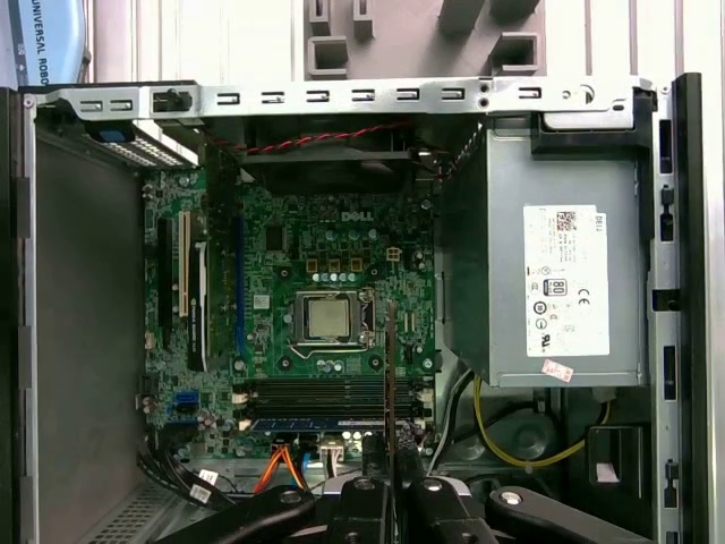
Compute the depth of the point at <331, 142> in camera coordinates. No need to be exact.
0.23 m
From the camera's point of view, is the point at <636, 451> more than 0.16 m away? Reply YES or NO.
YES
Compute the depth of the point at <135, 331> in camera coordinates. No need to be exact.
0.36 m
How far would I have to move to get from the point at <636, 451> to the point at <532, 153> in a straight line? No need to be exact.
0.16 m
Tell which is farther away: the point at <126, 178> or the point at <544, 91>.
The point at <126, 178>
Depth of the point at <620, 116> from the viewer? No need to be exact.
0.22 m
